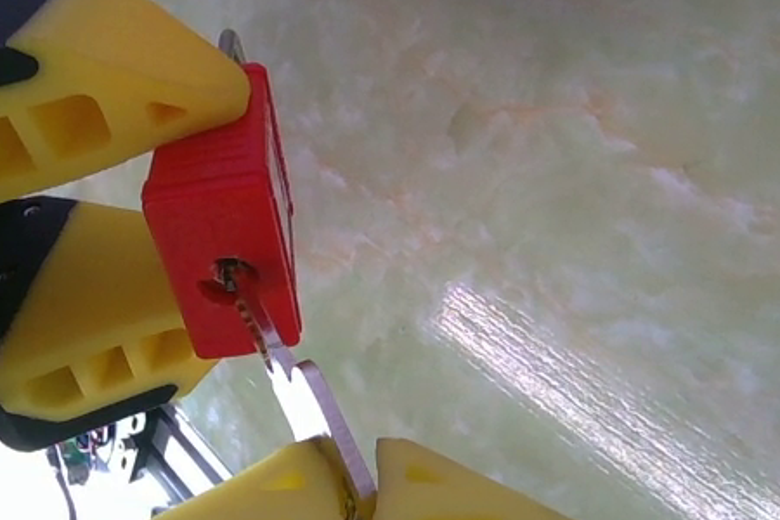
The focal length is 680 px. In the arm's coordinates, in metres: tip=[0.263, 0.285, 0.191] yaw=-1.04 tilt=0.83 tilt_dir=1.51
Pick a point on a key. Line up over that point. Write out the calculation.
Key: pixel (325, 413)
Spot straight below the gripper: (705, 312)
Offset right in the picture: about 0.002 m
Offset up in the picture: about 0.012 m (measured in the arm's xy plane; from this camera angle, the point appears below the landing spot)
Picture right, in the arm's axes = (cos(yaw), sin(yaw)) = (cos(-1.04), sin(-1.04)) = (0.506, -0.862)
Picture up, in the arm's axes = (-sin(yaw), cos(yaw)) = (0.862, 0.506)
Move = offset right * picture right + offset up * picture up = 0.002 * (0.506, -0.862) + 0.012 * (0.862, 0.506) = (0.011, 0.004) m
New position = tip + move = (0.263, 0.285) + (0.011, 0.004) = (0.274, 0.289) m
Distance to move = sqrt(0.011^2 + 0.004^2) = 0.012 m
Already lined up (within 0.02 m)? 0.012 < 0.02, so yes
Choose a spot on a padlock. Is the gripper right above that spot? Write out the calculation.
Padlock: pixel (224, 214)
Spot straight below the gripper: (705, 312)
Offset right in the picture: about -0.024 m
Offset up in the picture: about 0.037 m
Picture right, in the arm's axes = (cos(yaw), sin(yaw)) = (cos(-1.04), sin(-1.04)) = (0.506, -0.862)
Picture up, in the arm's axes = (-sin(yaw), cos(yaw)) = (0.862, 0.506)
Move = offset right * picture right + offset up * picture up = -0.024 * (0.506, -0.862) + 0.037 * (0.862, 0.506) = (0.020, 0.039) m
New position = tip + move = (0.263, 0.285) + (0.020, 0.039) = (0.283, 0.324) m
Distance to move = sqrt(0.020^2 + 0.039^2) = 0.044 m
Lined up (within 0.02 m)? 0.044 >= 0.02, so no
